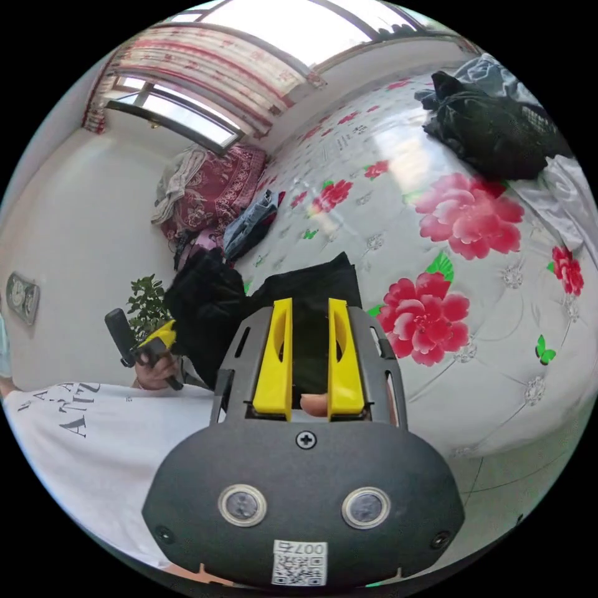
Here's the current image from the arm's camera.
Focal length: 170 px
Question: From where this photo was taken, how far away is pixel column 311, row 250?
A. 0.287 meters B. 0.581 meters C. 0.826 meters D. 0.408 meters
Answer: D

Question: is pixel column 374, row 161 closer than 0.3 meters to the camera
A. Yes B. No
Answer: B

Question: I'm trying to figure out if pixel column 257, row 208 or pixel column 251, row 198 is closer to the camera. Which?
A. pixel column 257, row 208 B. pixel column 251, row 198
Answer: A

Question: Of pixel column 364, row 399 and pixel column 203, row 162, is the latter farther from the camera?
A. No B. Yes
Answer: B

Question: Pixel column 255, row 435 closer than 0.08 meters to the lens?
A. Yes B. No
Answer: A

Question: need distance pixel column 255, row 435 to pixel column 257, row 208
A. 2.027 meters B. 0.689 meters C. 1.182 meters D. 3.475 meters
Answer: B

Question: I want to know how far pixel column 311, row 250 is from pixel column 374, row 161.
A. 0.154 meters B. 0.315 meters
Answer: B

